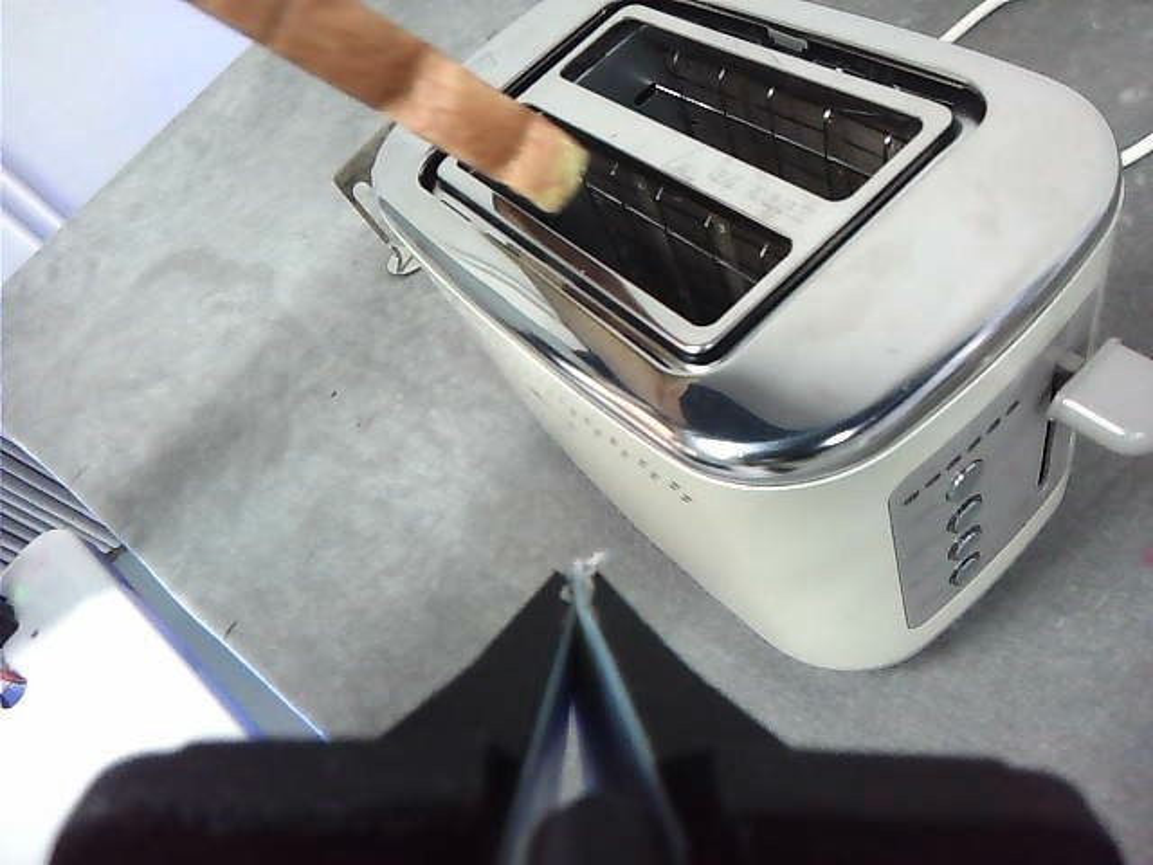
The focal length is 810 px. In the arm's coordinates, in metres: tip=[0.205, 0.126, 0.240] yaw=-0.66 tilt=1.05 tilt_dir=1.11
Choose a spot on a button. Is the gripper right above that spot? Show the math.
Button: pixel (1107, 395)
Going straight down, the gripper lands at: (786, 849)
Error right in the image ≈ 0.116 m
Error up in the image ≈ 0.082 m
Image right, in the arm's axes = (cos(yaw), sin(yaw)) = (cos(-0.66), sin(-0.66)) = (0.790, -0.613)
Image up, in the arm's axes = (-sin(yaw), cos(yaw)) = (0.613, 0.790)
Move = error right · image right + error up · image up = 0.116 · (0.790, -0.613) + 0.082 · (0.613, 0.790) = (0.142, -0.006) m
Target = tip + move = (0.205, 0.126) + (0.142, -0.006) = (0.347, 0.120) m
Length of the move = √(0.142² + (-0.006)²) = 0.142 m
Lined up (within 0.02 m)? 0.142 ≥ 0.02, so no
